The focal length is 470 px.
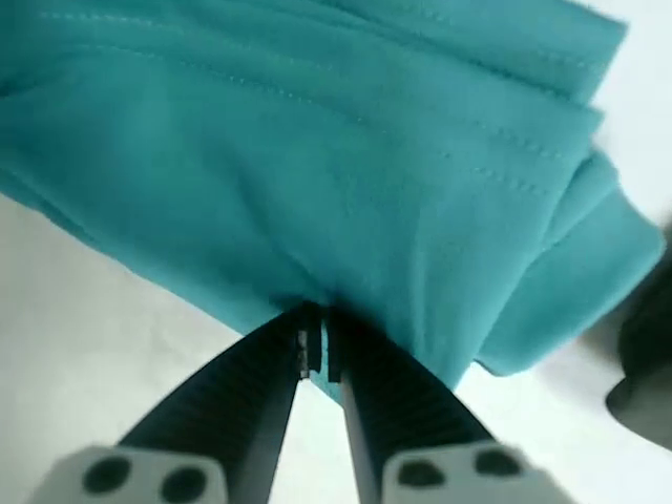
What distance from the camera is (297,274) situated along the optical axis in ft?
0.440

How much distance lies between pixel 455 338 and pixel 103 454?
93 millimetres

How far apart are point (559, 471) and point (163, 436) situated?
0.492 ft

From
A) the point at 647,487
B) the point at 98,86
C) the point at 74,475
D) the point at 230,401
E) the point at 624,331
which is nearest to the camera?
the point at 74,475

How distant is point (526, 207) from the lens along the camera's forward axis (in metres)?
0.122

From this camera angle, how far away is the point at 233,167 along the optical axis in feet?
0.399

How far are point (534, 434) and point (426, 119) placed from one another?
0.388ft

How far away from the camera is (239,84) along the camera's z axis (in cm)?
11.6

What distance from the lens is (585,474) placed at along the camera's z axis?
0.174m

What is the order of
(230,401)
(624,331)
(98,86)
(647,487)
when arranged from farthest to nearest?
(647,487), (624,331), (98,86), (230,401)

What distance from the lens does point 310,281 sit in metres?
0.134

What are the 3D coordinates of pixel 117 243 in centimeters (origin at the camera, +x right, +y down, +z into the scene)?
(-6.3, -0.3, 12.9)

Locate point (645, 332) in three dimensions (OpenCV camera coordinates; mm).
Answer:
(83, 22, 133)

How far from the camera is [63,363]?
6.40 inches

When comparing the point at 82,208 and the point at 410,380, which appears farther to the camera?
the point at 82,208

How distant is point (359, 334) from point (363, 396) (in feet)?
0.083

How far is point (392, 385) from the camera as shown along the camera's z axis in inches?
3.94

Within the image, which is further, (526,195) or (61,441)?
(61,441)

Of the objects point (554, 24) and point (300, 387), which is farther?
point (300, 387)

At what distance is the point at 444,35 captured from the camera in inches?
4.28

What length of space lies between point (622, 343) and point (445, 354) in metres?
0.051

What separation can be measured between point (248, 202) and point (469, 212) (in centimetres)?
5.8

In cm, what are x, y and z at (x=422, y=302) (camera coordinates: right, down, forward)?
(2.1, 1.4, 13.3)
